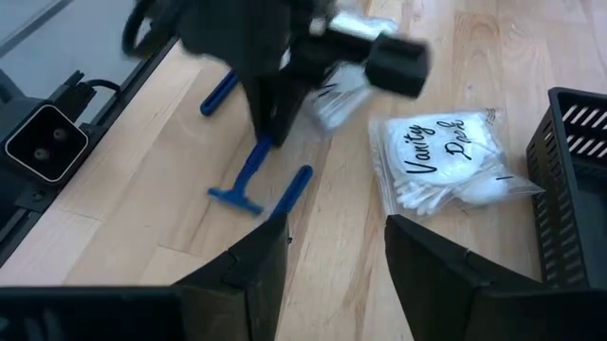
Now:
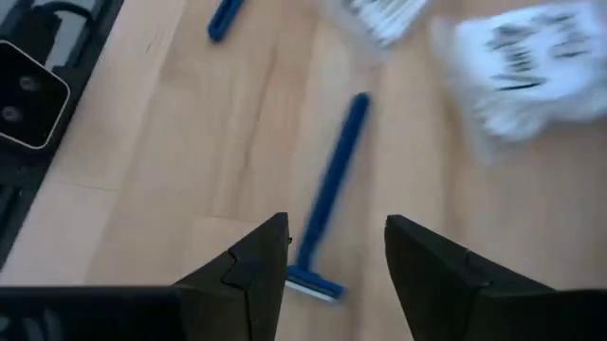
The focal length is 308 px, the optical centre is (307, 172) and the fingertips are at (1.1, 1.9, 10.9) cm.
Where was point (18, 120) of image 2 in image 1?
[44, 159]
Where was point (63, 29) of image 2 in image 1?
[95, 98]
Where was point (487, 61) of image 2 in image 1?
[404, 150]
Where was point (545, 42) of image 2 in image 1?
[442, 140]
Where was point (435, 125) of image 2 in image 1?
[362, 195]
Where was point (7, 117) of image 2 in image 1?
[36, 156]
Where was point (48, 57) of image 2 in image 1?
[79, 116]
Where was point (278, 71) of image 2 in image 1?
[245, 145]
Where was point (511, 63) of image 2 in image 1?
[418, 154]
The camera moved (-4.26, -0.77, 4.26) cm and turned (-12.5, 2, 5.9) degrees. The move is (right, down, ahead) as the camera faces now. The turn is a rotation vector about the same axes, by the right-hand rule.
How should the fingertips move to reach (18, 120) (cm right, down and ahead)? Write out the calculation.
Same point in image 1: (44, 159)
Lens distortion: small
Corrected for the turn = (44, 159) rotated by (12.5, -2, -5.9) degrees = (15, 118)
Parallax in x = 15 − 18 = -3 px, too small to triangulate
Estimated depth ≈ 15.2 cm
Right of the camera = (x − centre x) × depth / focal length = (18 − 307) × 15.2 / 308 = -14.3 cm
Down from the camera = (y − centre y) × depth / focal length = (120 − 172) × 15.2 / 308 = -2.6 cm
Offset = (right, down, depth) − fingertips = (-14.3, -2.6, 15.2) − (1.1, 1.9, 10.9) = (-15.4, -4.5, 4.3) cm
Would closing now pinch that exact spot? no
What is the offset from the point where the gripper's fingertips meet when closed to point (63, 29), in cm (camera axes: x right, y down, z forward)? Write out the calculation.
Same point in image 1: (95, 98)
Lens distortion: small
Corrected for the turn = (95, 98) rotated by (12.5, -2, -5.9) degrees = (51, 45)
Parallax in y = 45 − 29 = 16 px
Pixels from centre = 45 − 172 = -127 px
Depth = (focal length × move down − pixels from centre × move ahead) / parallax = (308 × (-0.77) − (-127) × 4.26) / 16 = (-237.16 − (-541.02)) / 16 = 303.86 / 16 = 19.0 cm
Right of the camera ≈ -15.3 cm
Down from the camera ≈ -8.9 cm
Offset = (right, down, depth) − fingertips = (-15.3, -8.9, 19.0) − (1.1, 1.9, 10.9) = (-16.4, -10.8, 8.1) cm
Would closing now pinch that exact spot? no
